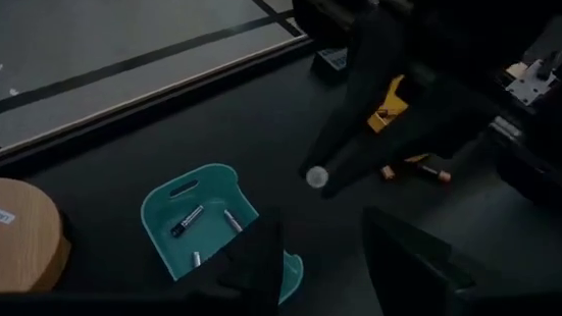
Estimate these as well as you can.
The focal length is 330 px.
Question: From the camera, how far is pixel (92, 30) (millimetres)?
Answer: 1762 mm

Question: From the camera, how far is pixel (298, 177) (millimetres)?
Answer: 435 mm

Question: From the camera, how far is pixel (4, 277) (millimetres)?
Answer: 286 mm

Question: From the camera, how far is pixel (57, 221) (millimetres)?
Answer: 319 mm

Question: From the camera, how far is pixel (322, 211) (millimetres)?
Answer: 413 mm

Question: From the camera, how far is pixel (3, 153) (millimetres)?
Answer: 368 mm

